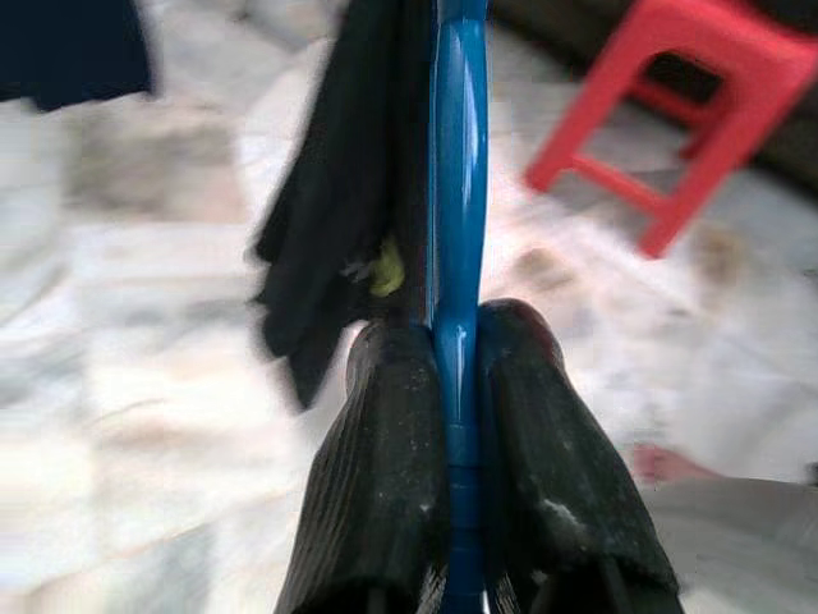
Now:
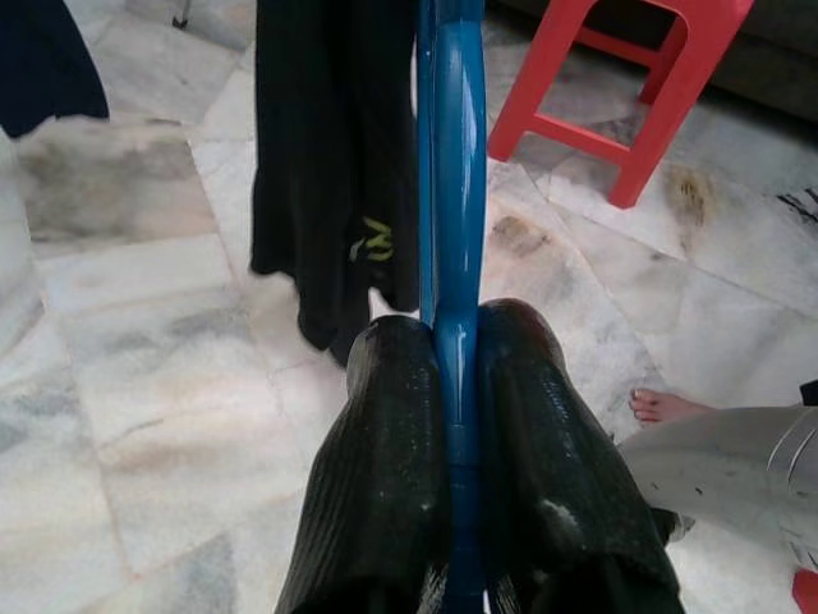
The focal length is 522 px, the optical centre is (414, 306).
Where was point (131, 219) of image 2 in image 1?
[163, 198]
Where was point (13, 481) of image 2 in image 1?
[8, 439]
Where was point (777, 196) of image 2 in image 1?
[803, 271]
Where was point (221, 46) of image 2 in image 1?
[278, 43]
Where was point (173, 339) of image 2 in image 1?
[185, 322]
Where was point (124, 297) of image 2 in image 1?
[145, 273]
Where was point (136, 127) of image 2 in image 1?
[182, 110]
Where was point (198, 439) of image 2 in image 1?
[196, 425]
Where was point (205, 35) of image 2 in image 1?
[264, 29]
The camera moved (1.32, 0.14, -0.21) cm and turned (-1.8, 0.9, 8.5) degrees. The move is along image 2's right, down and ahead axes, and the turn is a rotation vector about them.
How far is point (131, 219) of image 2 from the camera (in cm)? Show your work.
Same point in image 1: (163, 198)
Lens distortion: small
Corrected for the turn = (163, 198) rotated by (1.8, -0.9, -8.5) degrees = (137, 219)
Parallax in x = 137 − 131 = 6 px, too small to triangulate
Estimated depth ≈ 94.2 cm
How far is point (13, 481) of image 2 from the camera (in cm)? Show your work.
Same point in image 1: (8, 439)
Lens distortion: small
Corrected for the turn = (8, 439) rotated by (1.8, -0.9, -8.5) degrees = (22, 482)
Parallax in x = 22 − 13 = 9 px, too small to triangulate
Estimated depth ≈ 73.8 cm
